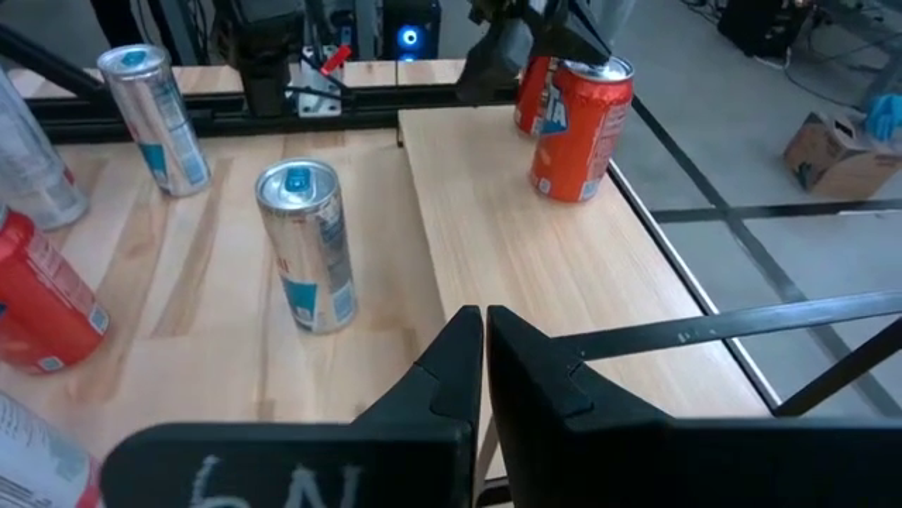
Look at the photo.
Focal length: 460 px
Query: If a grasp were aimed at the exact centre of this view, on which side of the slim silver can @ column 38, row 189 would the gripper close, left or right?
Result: Right
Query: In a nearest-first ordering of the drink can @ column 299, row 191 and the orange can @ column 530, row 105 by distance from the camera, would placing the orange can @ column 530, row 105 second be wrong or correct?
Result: Correct
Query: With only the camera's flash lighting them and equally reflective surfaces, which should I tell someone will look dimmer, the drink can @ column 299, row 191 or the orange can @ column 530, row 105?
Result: The orange can
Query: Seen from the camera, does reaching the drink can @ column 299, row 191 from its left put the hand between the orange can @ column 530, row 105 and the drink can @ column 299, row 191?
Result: No
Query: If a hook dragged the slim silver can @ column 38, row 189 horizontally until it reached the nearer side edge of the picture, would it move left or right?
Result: Left
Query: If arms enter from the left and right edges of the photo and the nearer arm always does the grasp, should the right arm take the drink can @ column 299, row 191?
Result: No
